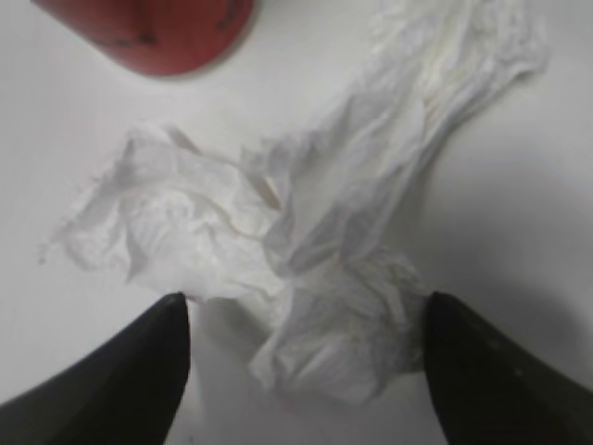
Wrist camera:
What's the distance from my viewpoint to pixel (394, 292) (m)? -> 0.116 m
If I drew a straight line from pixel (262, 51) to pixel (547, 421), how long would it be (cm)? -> 11.2 cm
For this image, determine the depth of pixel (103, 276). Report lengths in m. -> 0.133 m
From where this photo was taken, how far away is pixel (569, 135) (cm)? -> 11.9 cm
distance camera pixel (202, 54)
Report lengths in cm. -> 13.0 cm
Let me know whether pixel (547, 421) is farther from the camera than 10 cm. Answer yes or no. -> no
